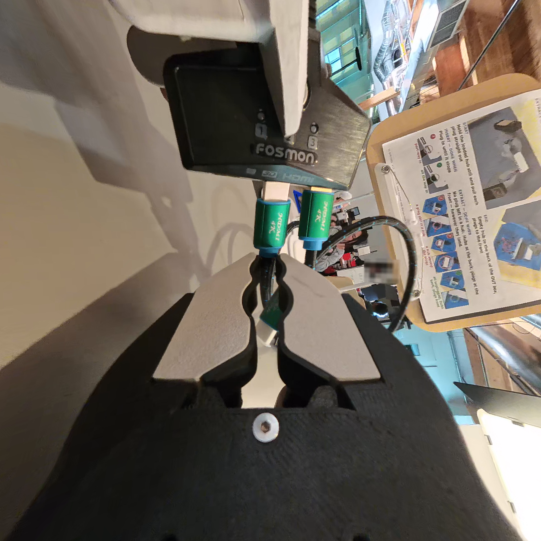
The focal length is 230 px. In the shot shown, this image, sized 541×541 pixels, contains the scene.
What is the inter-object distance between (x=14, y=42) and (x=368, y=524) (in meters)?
0.197

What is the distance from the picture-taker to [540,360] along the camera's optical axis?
283.2cm

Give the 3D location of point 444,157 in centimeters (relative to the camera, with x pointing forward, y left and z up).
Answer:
(32.6, -25.1, 16.2)

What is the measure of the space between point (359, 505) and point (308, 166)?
116 millimetres

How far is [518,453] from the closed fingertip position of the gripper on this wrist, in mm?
570

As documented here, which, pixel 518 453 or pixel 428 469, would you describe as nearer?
pixel 428 469

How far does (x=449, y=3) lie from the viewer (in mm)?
2640

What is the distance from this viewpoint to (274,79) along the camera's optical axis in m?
0.086

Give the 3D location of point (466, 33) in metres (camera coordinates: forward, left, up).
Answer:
(3.184, -2.746, 3.319)

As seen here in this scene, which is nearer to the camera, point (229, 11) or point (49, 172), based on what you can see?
point (229, 11)

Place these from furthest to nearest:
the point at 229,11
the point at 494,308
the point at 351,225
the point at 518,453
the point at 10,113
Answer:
the point at 518,453, the point at 494,308, the point at 351,225, the point at 10,113, the point at 229,11

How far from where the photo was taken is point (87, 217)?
10.8 cm

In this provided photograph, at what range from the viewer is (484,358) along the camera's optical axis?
4221 mm

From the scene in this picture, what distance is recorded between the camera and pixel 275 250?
126mm

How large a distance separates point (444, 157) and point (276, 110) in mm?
353

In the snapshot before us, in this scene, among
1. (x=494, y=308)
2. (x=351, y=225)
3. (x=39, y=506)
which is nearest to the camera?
(x=39, y=506)

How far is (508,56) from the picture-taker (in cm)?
300.8

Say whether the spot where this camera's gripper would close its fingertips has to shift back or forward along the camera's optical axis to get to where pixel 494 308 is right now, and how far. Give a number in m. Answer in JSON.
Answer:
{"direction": "forward", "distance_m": 0.191}

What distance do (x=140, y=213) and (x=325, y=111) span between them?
11.4cm

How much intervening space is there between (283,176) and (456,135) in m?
0.361

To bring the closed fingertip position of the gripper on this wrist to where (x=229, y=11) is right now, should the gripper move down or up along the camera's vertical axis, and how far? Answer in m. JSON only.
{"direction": "up", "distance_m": 0.071}

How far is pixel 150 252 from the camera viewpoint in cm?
13.4

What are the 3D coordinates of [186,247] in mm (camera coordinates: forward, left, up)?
(162, 60, 16)

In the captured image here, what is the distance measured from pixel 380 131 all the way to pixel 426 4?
462.2 cm

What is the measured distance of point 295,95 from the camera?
0.088 metres

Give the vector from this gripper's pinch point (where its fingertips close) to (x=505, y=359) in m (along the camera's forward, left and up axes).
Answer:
(3.066, -3.323, -1.274)

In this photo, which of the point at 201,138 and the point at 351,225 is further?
the point at 351,225
